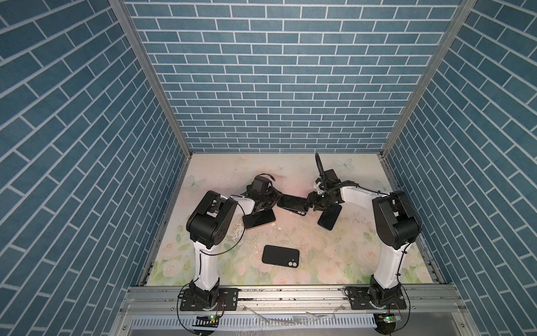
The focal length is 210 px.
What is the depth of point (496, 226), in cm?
63.2
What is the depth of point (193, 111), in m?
1.050
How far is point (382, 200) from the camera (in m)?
0.545
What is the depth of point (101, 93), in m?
0.654
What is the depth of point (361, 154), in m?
1.269
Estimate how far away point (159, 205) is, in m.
0.979
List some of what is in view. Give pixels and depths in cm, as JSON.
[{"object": "black phone case", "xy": [273, 254], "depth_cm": 85.4}, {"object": "white slotted cable duct", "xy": [135, 322], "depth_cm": 71.2}, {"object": "aluminium front rail", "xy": [132, 300], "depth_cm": 75.7}, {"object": "blue-edged black phone", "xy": [327, 221], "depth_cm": 96.7}]
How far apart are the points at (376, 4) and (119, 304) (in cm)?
139.3
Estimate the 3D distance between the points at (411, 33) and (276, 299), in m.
1.135
